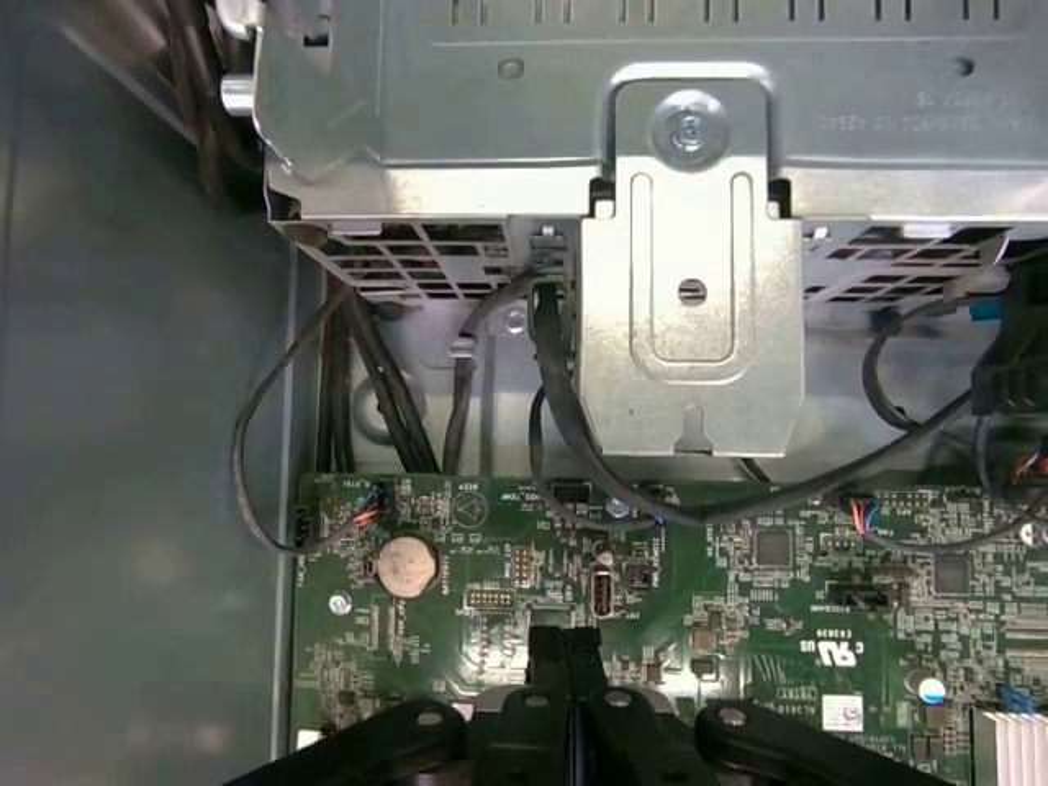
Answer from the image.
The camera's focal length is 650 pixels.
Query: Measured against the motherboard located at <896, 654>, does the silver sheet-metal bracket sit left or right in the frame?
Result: Left
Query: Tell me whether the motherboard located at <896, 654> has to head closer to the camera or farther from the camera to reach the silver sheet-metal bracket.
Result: Closer
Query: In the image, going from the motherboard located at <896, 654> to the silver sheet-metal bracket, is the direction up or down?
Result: Up
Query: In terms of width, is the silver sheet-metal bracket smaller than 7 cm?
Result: Yes
